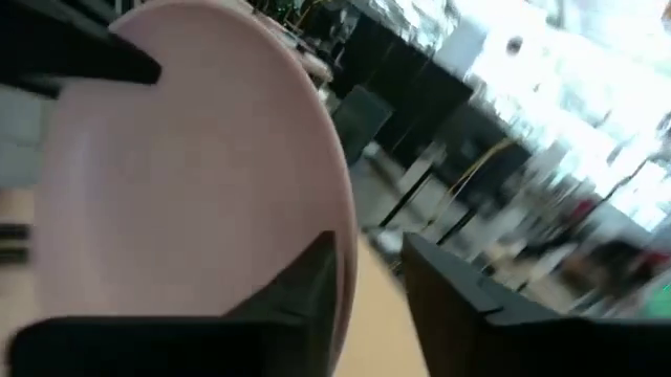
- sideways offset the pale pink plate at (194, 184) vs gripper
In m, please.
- 0.079 m left or so.
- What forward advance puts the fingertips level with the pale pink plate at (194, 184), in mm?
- Something like 54 mm.
